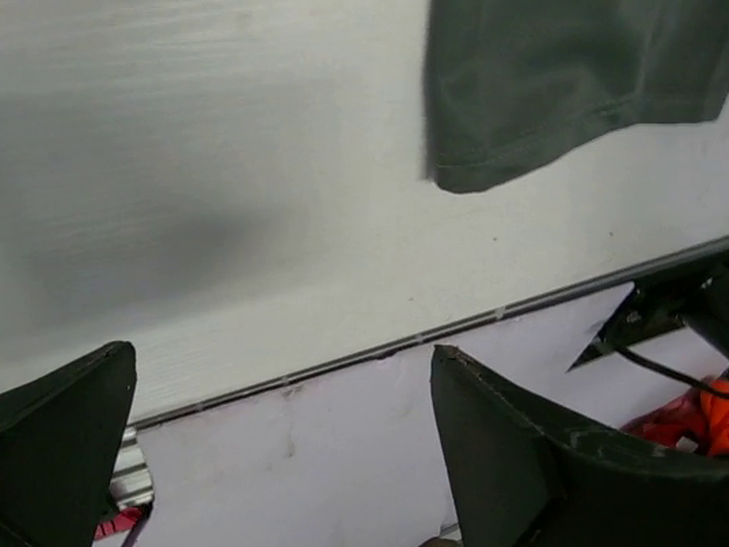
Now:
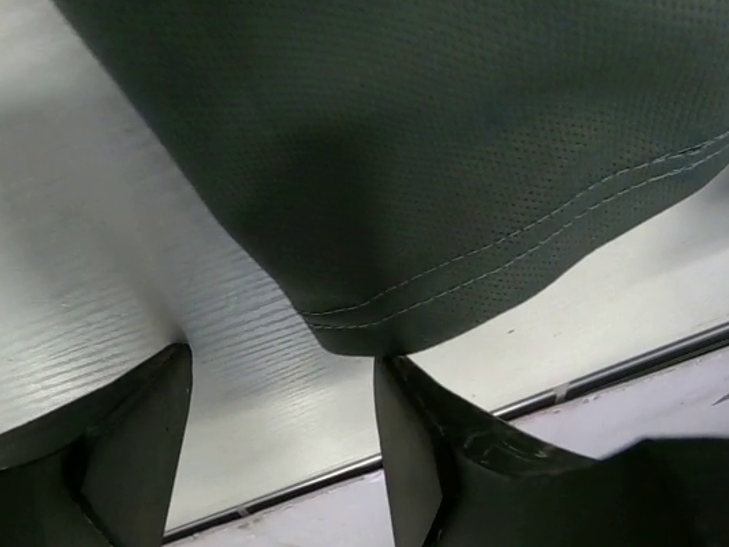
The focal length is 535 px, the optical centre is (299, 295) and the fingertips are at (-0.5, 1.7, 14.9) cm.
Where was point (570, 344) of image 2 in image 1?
[517, 264]
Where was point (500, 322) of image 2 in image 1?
[492, 227]
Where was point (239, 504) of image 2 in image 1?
[288, 374]
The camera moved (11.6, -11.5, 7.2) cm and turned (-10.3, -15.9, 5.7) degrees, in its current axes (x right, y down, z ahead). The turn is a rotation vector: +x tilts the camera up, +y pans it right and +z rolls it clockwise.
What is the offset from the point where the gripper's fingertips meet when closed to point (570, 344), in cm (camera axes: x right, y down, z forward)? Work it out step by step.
Match in image 1: (517, 264)
Lens distortion: small
Without the rotation = (517, 264) rotated by (10.3, 15.9, -5.7) degrees = (719, 115)
Parallax in y = 115 - 344 = -229 px
Pixels from centre = 115 - 295 = -180 px
Depth = (focal length × move down - pixels from centre × move ahead) / parallax = (535 × (-11.5) - (-180) × 7.2) / (-229) = (-6152.5 - (-1296)) / (-229) = -4856.5 / (-229) = 21.2 cm
Right of the camera ≈ 10.9 cm
Down from the camera ≈ 1.9 cm
Offset = (right, down, depth) - fingertips = (10.9, 1.9, 21.2) - (-0.5, 1.7, 14.9) = (11.4, 0.2, 6.3) cm
Would the fingertips close on that exact spot? no
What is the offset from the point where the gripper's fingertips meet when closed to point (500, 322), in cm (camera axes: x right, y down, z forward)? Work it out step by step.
Match in image 1: (492, 227)
Lens distortion: small
Without the rotation = (492, 227) rotated by (10.3, 15.9, -5.7) degrees = (684, 74)
Parallax in y = 74 - 322 = -248 px
Pixels from centre = 74 - 295 = -221 px
Depth = (focal length × move down - pixels from centre × move ahead) / parallax = (535 × (-11.5) - (-221) × 7.2) / (-248) = (-6152.5 - (-1591.2)) / (-248) = -4561.3 / (-248) = 18.4 cm
Right of the camera = (x - centre x) × depth / focal length = (500 - 299) × 18.4 / 535 = 6.9 cm
Down from the camera = (y - centre y) × depth / focal length = (322 - 295) × 18.4 / 535 = 0.9 cm
Offset = (right, down, depth) - fingertips = (6.9, 0.9, 18.4) - (-0.5, 1.7, 14.9) = (7.4, -0.8, 3.5) cm
Would the fingertips close on that exact spot? no
